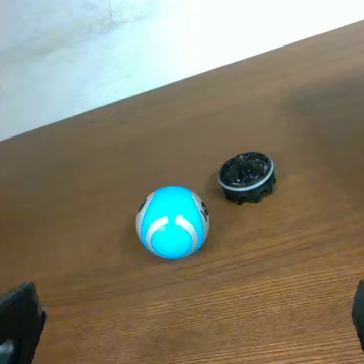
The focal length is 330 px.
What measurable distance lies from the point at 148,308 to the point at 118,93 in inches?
17.54

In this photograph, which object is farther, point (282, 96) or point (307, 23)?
point (307, 23)

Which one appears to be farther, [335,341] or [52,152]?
[52,152]

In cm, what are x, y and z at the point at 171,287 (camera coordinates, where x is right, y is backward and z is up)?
(-0.8, -26.6, -8.5)

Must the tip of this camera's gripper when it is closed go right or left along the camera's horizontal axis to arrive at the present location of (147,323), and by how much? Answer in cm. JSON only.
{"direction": "left", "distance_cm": 3.1}

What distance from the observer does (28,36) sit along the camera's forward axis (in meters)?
0.552

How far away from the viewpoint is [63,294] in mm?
304

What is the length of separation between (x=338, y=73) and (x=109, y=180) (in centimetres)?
32.7

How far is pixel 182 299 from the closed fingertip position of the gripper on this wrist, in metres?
0.168

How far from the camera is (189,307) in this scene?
0.806 feet

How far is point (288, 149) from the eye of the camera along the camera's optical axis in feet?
1.117

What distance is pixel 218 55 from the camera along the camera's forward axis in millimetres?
557

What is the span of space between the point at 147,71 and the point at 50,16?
170mm

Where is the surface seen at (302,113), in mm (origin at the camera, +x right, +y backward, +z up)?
(142, -377, 80)

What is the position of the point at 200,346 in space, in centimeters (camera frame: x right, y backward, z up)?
(1.3, -22.1, -11.1)

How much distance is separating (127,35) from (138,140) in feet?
0.638

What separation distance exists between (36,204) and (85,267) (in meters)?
0.163

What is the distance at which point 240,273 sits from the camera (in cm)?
25.2

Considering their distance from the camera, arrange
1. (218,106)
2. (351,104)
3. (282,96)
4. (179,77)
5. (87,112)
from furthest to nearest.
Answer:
(87,112)
(179,77)
(218,106)
(282,96)
(351,104)

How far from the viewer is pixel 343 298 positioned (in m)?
0.208

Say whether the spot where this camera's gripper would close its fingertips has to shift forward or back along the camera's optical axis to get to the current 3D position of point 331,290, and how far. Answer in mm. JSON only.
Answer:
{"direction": "forward", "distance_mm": 120}

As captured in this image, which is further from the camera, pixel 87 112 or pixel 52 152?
pixel 87 112

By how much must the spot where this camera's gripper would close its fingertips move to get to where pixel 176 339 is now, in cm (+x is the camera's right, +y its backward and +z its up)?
(-0.8, -13.6, -7.7)

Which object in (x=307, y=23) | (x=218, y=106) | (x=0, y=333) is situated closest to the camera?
(x=0, y=333)

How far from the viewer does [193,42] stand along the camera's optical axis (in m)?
0.546

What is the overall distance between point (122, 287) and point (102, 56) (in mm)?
424

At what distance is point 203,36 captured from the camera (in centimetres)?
53.9
